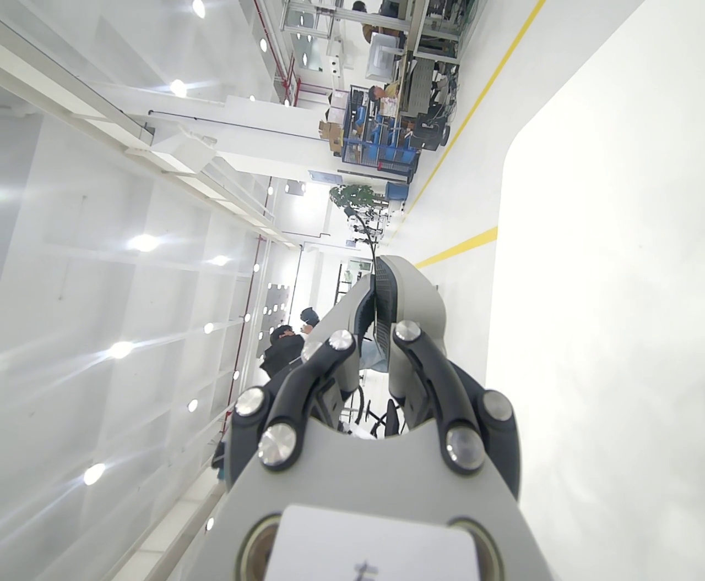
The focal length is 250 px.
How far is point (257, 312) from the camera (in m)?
6.983
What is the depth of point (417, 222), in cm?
425.6
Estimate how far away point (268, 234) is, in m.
7.107
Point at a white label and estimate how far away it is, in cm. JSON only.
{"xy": [319, 543], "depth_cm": 4.3}
